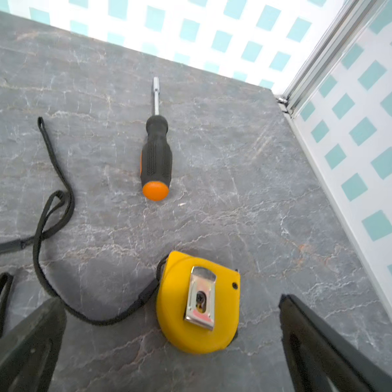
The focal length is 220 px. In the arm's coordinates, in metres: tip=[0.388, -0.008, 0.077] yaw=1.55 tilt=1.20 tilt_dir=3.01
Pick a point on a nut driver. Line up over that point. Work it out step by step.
Nut driver: pixel (155, 159)
Where the gripper would land: (145, 341)
Error right in the image ≈ -0.006 m (measured parallel to the ground, though from here the point appears right of the landing spot)
Error up in the image ≈ 0.120 m
Image right, in the arm's axes = (cos(yaw), sin(yaw)) = (cos(1.55), sin(1.55)) = (0.021, 1.000)
Image up, in the arm's axes = (-sin(yaw), cos(yaw)) = (-1.000, 0.021)
Move = error right × image right + error up × image up = -0.006 × (0.021, 1.000) + 0.120 × (-1.000, 0.021) = (-0.120, -0.003) m
Target = tip + move = (0.388, -0.008) + (-0.120, -0.003) = (0.268, -0.011) m
Length of the move = √((-0.120)² + (-0.003)²) = 0.120 m
Lined up to begin with (within 0.02 m)? 0.120 ≥ 0.02, so no
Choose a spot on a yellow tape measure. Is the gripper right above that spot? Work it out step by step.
Yellow tape measure: pixel (223, 305)
Where the gripper would land: (145, 341)
Error right in the image ≈ 0.048 m
Error up in the image ≈ 0.017 m
Image right, in the arm's axes = (cos(yaw), sin(yaw)) = (cos(1.55), sin(1.55)) = (0.021, 1.000)
Image up, in the arm's axes = (-sin(yaw), cos(yaw)) = (-1.000, 0.021)
Move = error right × image right + error up × image up = 0.048 × (0.021, 1.000) + 0.017 × (-1.000, 0.021) = (-0.016, 0.048) m
Target = tip + move = (0.388, -0.008) + (-0.016, 0.048) = (0.372, 0.040) m
Length of the move = √((-0.016)² + 0.048²) = 0.051 m
Lined up (within 0.02 m)? 0.051 ≥ 0.02, so no
